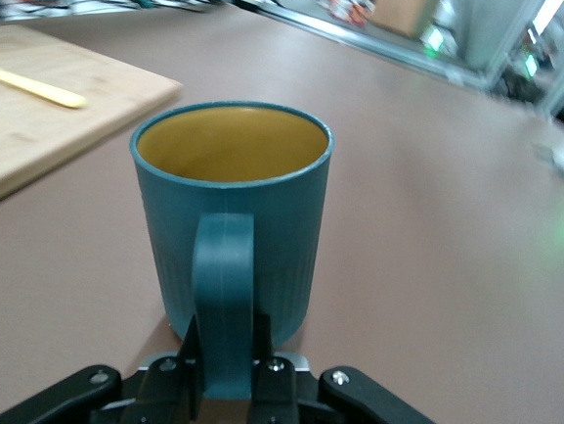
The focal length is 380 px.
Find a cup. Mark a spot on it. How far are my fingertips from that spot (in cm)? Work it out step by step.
Where the fingertips would meet: at (230, 336), depth ~ 16.4 cm
Cup: at (233, 171), depth ~ 19.5 cm
Ahead = object depth - fingertip depth = 19.5 - 16.4 = 3.1 cm
Right of the fingertips ~ -0.1 cm
Down from the fingertips ~ -7.3 cm
Distance = sqrt(ahead**2 + right**2 + down**2) = sqrt(3.1**2 + (-0.1)**2 + (-7.3)**2) = 7.9 cm
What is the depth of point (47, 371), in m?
0.17
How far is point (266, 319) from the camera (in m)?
0.15
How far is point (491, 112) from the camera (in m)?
1.03
